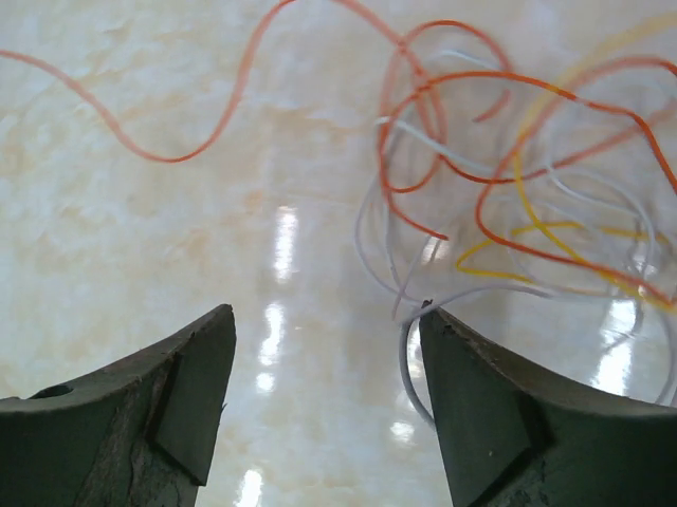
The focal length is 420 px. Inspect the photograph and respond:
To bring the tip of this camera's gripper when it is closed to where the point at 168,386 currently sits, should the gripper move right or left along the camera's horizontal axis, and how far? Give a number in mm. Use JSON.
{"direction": "left", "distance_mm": 32}

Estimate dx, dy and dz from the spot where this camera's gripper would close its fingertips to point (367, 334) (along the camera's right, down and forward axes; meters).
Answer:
(0.019, 0.019, 0.062)

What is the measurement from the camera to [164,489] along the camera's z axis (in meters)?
0.09

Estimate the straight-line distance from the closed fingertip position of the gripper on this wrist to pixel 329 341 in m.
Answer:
0.07

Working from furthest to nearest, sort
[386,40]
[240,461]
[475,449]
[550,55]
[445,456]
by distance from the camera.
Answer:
1. [240,461]
2. [386,40]
3. [550,55]
4. [445,456]
5. [475,449]

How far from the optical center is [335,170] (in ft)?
0.71

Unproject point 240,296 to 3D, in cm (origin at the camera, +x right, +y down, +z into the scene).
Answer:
(-5.7, 2.3, 24.0)

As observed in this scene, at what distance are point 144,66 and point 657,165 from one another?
0.937 feet

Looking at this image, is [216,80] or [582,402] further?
[216,80]

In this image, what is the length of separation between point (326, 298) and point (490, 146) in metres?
0.11

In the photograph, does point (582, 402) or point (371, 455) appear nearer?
point (582, 402)

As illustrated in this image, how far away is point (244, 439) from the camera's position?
0.793 ft

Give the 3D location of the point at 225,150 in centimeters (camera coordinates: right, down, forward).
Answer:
(-6.6, -6.2, 24.2)

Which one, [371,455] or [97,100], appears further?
[97,100]

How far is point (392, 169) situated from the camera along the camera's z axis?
204mm

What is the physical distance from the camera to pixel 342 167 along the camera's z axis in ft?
0.70

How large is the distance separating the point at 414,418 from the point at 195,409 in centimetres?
13.0

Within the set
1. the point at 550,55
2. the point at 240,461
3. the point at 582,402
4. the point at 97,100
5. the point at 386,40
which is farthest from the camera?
the point at 97,100

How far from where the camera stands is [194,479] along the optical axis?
0.10 meters

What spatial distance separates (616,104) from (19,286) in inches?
15.88

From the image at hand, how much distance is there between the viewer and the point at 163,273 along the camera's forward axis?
263 millimetres

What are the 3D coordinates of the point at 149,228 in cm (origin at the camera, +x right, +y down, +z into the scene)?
(-12.2, -1.8, 26.7)

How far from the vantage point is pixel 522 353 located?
183 millimetres

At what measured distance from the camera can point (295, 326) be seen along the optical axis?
0.23 m

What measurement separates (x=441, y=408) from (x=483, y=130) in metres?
0.13

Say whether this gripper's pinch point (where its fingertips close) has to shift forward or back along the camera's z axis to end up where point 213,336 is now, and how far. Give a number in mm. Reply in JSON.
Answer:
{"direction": "back", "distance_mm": 30}

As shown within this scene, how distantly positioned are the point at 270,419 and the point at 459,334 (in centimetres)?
16.0
